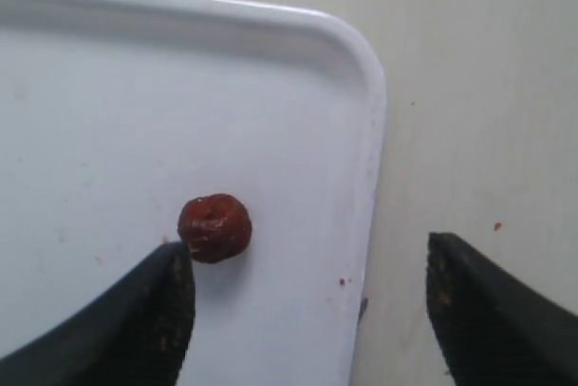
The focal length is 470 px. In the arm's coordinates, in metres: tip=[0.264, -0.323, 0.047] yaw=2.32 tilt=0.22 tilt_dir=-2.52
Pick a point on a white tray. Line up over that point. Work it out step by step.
White tray: pixel (148, 99)
Where the gripper would land: (302, 209)
Gap right in the image ≈ -0.057 m
Gap up in the image ≈ 0.040 m
Image right, in the arm's axes = (cos(yaw), sin(yaw)) = (cos(2.32), sin(2.32)) = (-0.681, 0.732)
Image up, in the arm's axes = (-sin(yaw), cos(yaw)) = (-0.732, -0.681)
Move = gap right * image right + gap up * image up = -0.057 * (-0.681, 0.732) + 0.040 * (-0.732, -0.681) = (0.010, -0.069) m
Goal = tip + move = (0.264, -0.323) + (0.010, -0.069) = (0.274, -0.392) m
Distance to move = sqrt(0.010^2 + (-0.069)^2) = 0.070 m
Lined up before moving (within 0.02 m)? 0.070 >= 0.02, so no
